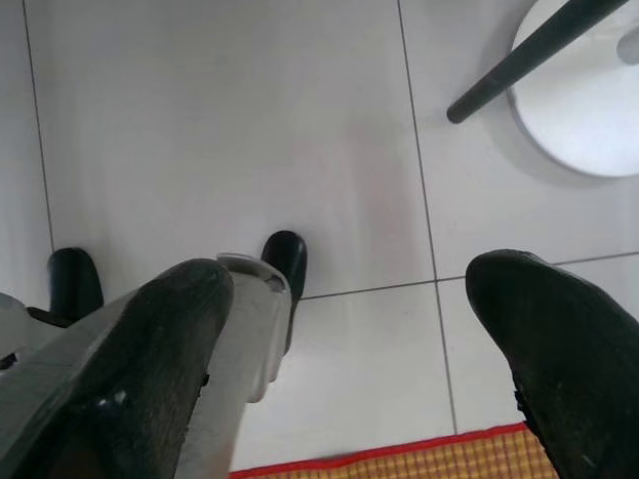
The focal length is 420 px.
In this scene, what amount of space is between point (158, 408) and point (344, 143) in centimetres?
59.3

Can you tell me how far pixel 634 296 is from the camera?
63.9 cm

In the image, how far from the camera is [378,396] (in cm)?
63.8

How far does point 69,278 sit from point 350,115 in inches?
18.84

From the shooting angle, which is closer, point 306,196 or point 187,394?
point 187,394

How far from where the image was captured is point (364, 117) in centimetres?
62.8

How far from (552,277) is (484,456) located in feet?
2.254

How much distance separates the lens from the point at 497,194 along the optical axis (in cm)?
63.1

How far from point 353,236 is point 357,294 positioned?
0.089 m

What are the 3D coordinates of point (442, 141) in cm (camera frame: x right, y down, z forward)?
(18.6, -14.9, 62.9)

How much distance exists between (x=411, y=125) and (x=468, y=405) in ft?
1.428

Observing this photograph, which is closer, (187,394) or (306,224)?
(187,394)

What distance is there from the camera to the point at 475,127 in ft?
2.061

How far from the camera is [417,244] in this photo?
24.98 inches

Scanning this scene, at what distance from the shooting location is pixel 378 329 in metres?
0.639

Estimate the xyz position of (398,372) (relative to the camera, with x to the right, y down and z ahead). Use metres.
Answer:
(0.120, 0.203, 0.639)

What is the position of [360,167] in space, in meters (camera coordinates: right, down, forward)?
(0.062, -0.109, 0.630)

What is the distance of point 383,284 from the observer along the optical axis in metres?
0.636

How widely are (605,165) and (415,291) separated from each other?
12.93 inches

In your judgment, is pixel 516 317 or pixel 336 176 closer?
pixel 516 317

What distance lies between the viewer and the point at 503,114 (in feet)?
2.056
